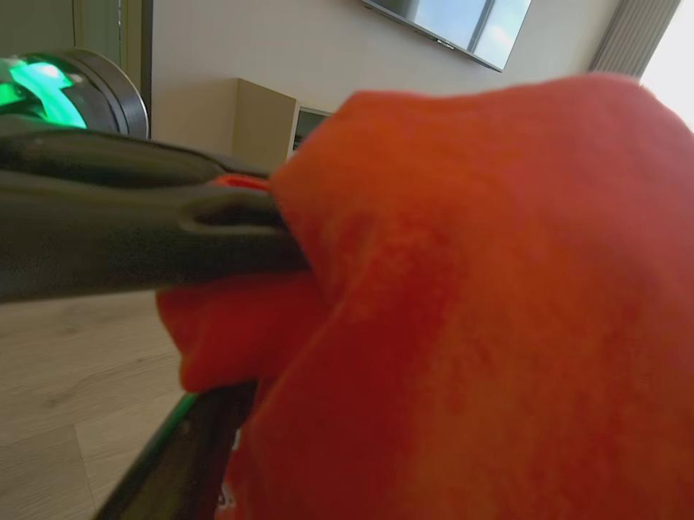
(1) Please tell me the depth of point column 42, row 489 as seen from the camera.
Options: 0.10 m | 0.22 m | 0.48 m
Solution: 0.48 m
(2) Find the distance between point column 344, row 45 and the camera.
Options: 2.30 m | 1.55 m
Solution: 1.55 m
(3) Is point column 563, row 55 nearer the camera than point column 100, row 456 is?
Options: Yes | No
Solution: No
(4) How far off is point column 79, row 474 from whoever took this picture?
Options: 0.51 m | 0.05 m | 0.23 m | 0.11 m
Solution: 0.51 m
(5) Quick one: depth of point column 487, row 74?
Options: 4.31 m | 2.16 m
Solution: 2.16 m
(6) what depth is point column 259, row 66 at
Options: 1.39 m | 0.31 m | 0.65 m
Solution: 1.39 m
(7) I'd like to know the distance between point column 344, row 45 and point column 100, row 456.
Options: 0.84 m | 1.64 m
Solution: 1.64 m
